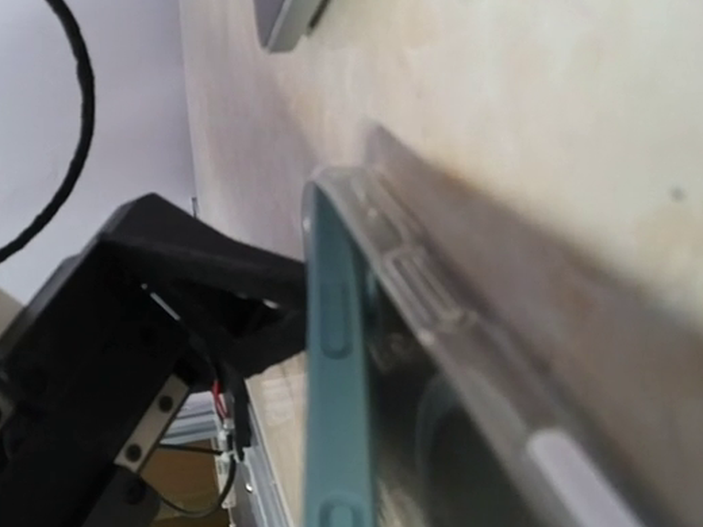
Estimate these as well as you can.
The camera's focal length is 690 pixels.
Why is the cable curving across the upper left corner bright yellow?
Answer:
The cable in the upper left corner is black, not yellow.
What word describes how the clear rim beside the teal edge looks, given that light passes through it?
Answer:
Translucent
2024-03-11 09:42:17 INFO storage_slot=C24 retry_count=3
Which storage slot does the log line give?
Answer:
The storage slot is C24.
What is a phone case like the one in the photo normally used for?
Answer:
It is used to protect a phone from knocks and scratches.
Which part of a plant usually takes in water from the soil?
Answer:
The roots
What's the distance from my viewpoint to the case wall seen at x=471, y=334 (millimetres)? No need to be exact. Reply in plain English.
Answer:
Its depth is about 94 mm.
